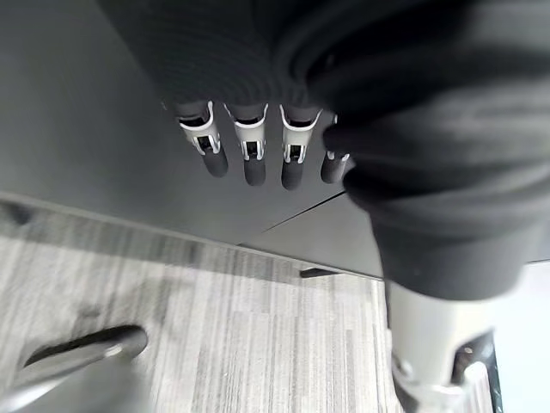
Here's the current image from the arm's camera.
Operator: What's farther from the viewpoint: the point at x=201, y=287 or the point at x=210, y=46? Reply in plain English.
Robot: The point at x=201, y=287 sits farther back.
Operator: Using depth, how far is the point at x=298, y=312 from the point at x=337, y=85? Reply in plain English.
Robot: Roughly 76.1 cm in a straight line.
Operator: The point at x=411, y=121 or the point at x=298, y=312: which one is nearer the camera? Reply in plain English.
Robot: The closer one is the point at x=411, y=121.
